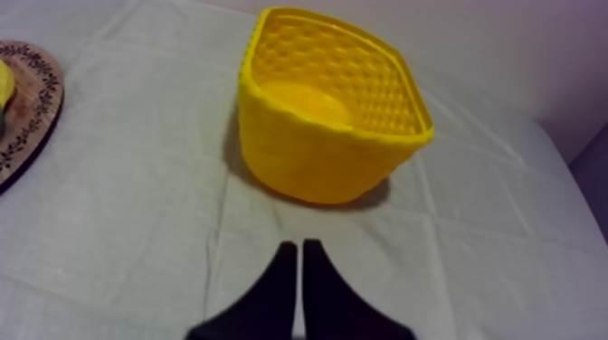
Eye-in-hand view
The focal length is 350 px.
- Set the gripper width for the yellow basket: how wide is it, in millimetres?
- Around 150 mm
